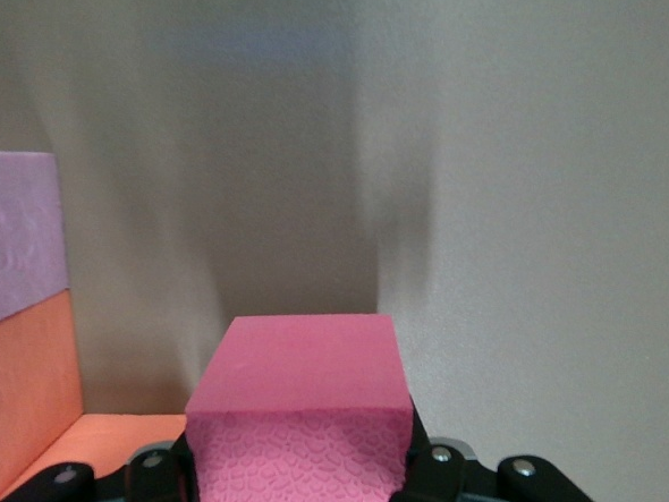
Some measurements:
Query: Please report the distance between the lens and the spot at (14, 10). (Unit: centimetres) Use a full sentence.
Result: Measured from the camera, the spot at (14, 10) is 17.6 cm away.
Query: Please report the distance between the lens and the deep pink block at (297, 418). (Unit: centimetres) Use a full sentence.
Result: Measured from the camera, the deep pink block at (297, 418) is 10.9 cm away.
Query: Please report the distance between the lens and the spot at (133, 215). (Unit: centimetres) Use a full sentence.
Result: Measured from the camera, the spot at (133, 215) is 19.2 cm away.
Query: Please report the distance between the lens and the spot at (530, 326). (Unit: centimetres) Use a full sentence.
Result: Measured from the camera, the spot at (530, 326) is 19.9 cm away.
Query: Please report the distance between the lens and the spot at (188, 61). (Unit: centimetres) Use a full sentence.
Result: Measured from the camera, the spot at (188, 61) is 17.9 cm away.
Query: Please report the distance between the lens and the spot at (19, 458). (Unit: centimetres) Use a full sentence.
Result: Measured from the camera, the spot at (19, 458) is 17.0 cm away.
